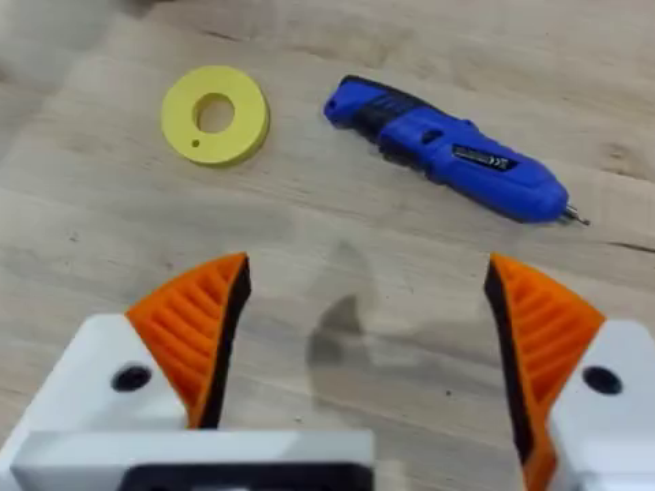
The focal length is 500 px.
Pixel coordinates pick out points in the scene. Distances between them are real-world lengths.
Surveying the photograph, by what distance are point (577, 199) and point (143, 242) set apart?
36.8cm

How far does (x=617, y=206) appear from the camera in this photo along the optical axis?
0.403 m

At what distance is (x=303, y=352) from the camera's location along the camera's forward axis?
408 mm

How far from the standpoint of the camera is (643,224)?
0.399 metres

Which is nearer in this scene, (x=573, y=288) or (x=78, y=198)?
(x=573, y=288)

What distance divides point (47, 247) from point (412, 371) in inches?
12.86

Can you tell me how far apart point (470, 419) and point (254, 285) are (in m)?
0.203

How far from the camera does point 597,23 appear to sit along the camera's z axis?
16.91 inches

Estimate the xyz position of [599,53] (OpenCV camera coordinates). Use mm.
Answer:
(240, -169, 425)

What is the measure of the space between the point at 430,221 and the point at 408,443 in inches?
7.05

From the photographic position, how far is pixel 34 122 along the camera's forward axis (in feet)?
1.510

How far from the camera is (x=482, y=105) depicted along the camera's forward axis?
1.400ft

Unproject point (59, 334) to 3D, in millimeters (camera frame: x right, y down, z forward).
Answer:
(-222, 74, 428)

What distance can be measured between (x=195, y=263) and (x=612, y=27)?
420 millimetres

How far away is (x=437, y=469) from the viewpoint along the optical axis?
38.6cm

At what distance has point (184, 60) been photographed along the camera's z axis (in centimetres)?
45.8

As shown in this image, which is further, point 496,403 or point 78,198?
point 78,198

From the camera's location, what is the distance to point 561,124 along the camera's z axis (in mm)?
418

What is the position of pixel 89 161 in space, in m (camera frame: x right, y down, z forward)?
(-0.209, -0.074, 0.450)

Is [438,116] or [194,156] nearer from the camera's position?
[438,116]

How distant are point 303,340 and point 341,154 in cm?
16.1
